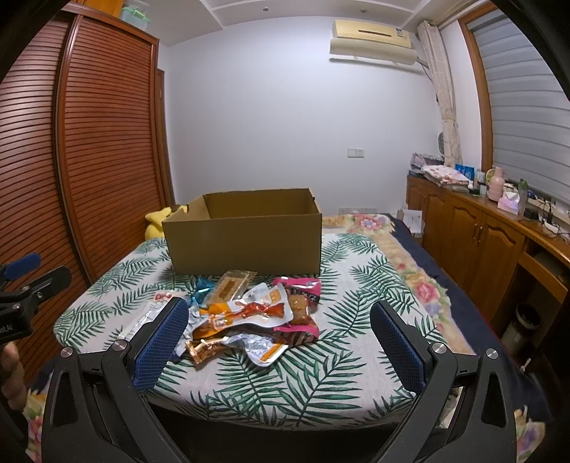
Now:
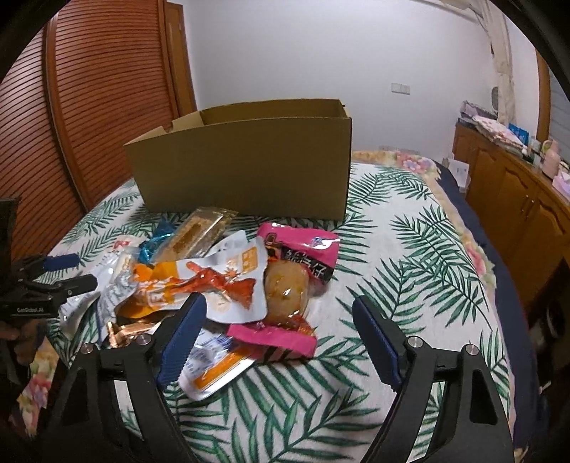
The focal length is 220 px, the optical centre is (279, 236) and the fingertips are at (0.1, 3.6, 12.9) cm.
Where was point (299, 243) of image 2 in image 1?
[299, 286]
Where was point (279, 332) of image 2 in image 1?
[300, 326]
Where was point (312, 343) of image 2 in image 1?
[317, 331]
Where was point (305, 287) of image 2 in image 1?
[307, 306]
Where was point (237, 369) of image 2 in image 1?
[280, 350]
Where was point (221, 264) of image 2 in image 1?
[258, 300]
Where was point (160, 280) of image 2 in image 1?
[217, 314]
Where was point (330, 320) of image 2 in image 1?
[322, 322]
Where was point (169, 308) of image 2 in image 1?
[231, 327]
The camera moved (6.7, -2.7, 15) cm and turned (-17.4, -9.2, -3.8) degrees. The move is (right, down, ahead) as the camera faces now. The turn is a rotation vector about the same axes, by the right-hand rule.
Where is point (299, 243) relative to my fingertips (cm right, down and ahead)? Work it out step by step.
In image 1: (299, 286)
Lens distortion: small
With the camera's turn undone = (299, 286) rotated by (17.4, 9.2, 3.8) degrees = (334, 221)
Disparity in x = 334 - 299 = 35 px
Pixels from centre = 334 - 279 = 55 px
Depth = (focal length * move right - pixels from centre * move ahead) / disparity = (220 * 6.7 - 55 * 15) / 35 = (1474 - 825) / 35 = 649 / 35 = 18.5 cm
Right of the camera = (x - centre x) * depth / focal length = (299 - 279) * 18.5 / 220 = 1.7 cm
Down from the camera = (y - centre y) * depth / focal length = (243 - 236) * 18.5 / 220 = 0.6 cm
Offset = (right, down, depth) - fingertips = (1.7, 0.6, 18.5) - (0.1, 3.6, 12.9) = (1.6, -3.0, 5.6) cm
Between the fingers? no
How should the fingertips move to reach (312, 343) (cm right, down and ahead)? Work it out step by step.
In image 1: (317, 331)
Lens distortion: small
With the camera's turn undone = (317, 331) rotated by (17.4, 9.2, 3.8) degrees = (346, 264)
Disparity in y = 264 - 343 = -79 px
Pixels from centre = 264 - 236 = 28 px
Depth = (focal length * move down - pixels from centre * move ahead) / disparity = (220 * (-2.7) - 28 * 15) / (-79) = (-594 - 420) / (-79) = -1014 / (-79) = 12.8 cm
Right of the camera: about 2.1 cm
Down from the camera: about 6.9 cm
Offset = (right, down, depth) - fingertips = (2.1, 6.9, 12.8) - (0.1, 3.6, 12.9) = (2.0, 3.3, -0.1) cm
Between the fingers? no
